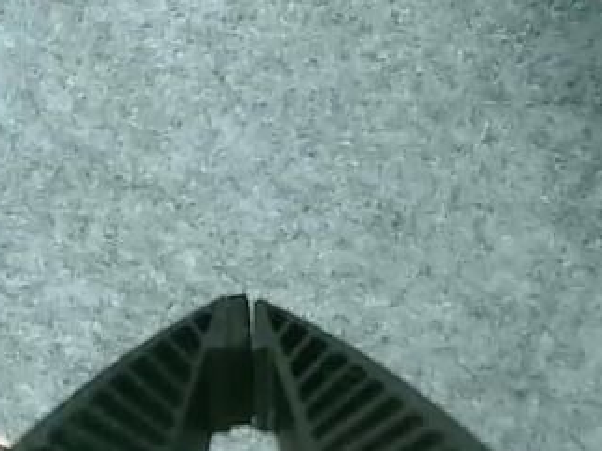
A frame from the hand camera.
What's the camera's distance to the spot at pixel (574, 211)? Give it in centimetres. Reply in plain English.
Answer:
It's 22.7 cm away.
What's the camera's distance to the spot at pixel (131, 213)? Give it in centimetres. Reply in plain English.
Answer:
It's 25.3 cm away.
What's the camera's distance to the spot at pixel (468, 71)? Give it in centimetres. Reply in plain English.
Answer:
It's 22.3 cm away.
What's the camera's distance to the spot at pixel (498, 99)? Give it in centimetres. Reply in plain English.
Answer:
It's 22.4 cm away.
